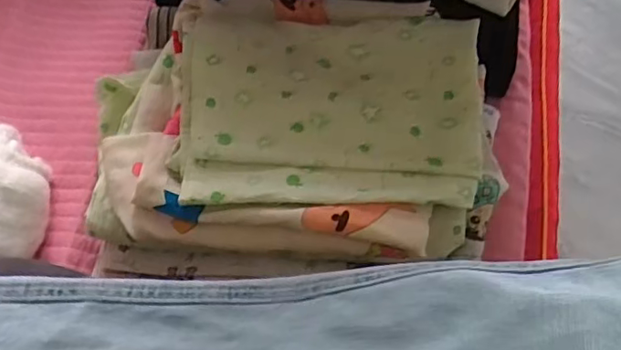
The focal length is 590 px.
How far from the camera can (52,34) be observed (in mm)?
577

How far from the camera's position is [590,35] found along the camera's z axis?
112.2cm

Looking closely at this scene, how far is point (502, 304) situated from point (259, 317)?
144mm

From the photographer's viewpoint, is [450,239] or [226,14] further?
[226,14]

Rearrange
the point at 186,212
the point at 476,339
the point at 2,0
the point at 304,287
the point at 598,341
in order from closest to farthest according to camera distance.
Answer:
the point at 598,341 < the point at 476,339 < the point at 304,287 < the point at 186,212 < the point at 2,0

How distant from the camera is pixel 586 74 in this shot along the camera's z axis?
111.5cm

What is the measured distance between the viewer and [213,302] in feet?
1.20

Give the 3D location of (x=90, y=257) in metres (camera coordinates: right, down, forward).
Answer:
(-0.179, 0.067, 0.479)

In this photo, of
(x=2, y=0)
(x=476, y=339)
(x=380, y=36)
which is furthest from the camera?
(x=2, y=0)

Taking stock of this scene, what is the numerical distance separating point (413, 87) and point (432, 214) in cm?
9.7

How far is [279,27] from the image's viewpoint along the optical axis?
0.46 meters

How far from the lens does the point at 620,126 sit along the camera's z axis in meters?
1.06

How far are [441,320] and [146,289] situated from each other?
0.576ft

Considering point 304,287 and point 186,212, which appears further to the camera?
point 186,212

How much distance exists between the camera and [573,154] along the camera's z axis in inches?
43.47

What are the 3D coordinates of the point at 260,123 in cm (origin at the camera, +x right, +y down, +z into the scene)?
(-3.6, -3.7, 42.1)

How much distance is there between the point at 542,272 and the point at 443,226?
0.10m

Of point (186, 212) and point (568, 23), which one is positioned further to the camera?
point (568, 23)

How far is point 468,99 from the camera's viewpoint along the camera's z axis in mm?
432

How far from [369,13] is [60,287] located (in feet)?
0.97

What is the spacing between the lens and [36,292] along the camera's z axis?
1.118 feet

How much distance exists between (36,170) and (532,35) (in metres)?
0.46

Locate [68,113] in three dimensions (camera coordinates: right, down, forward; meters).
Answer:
(-0.224, -0.057, 0.543)
